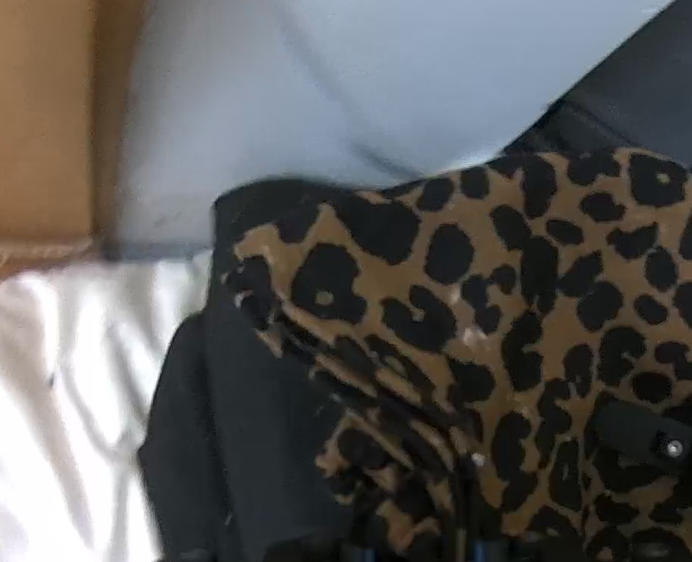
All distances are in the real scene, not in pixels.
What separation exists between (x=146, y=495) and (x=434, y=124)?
22.7 cm

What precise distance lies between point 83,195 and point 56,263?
3.5 centimetres

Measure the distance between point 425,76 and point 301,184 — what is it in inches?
3.18

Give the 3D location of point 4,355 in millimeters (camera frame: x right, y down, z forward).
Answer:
(-148, 25, 207)

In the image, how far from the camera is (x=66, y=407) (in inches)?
8.32

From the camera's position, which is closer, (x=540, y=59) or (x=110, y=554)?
(x=110, y=554)

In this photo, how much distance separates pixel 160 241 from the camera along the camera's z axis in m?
0.282

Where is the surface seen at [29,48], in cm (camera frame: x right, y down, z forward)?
(-11.3, -8.5, 16.2)

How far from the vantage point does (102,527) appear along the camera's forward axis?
0.638 feet

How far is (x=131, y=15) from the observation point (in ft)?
0.554

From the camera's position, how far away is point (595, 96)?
0.474 m

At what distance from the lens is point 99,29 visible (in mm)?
165

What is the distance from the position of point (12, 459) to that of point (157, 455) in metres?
0.065

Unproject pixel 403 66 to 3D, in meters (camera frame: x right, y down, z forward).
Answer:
(0.025, -0.104, 0.256)

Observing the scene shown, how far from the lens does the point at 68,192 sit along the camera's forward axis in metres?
0.244

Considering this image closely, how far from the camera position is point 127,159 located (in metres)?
0.255

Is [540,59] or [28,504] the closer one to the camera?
[28,504]

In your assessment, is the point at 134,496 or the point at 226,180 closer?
the point at 134,496

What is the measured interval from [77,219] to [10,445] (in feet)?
0.383

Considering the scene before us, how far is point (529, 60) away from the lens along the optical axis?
26.3 centimetres

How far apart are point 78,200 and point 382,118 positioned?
156 millimetres
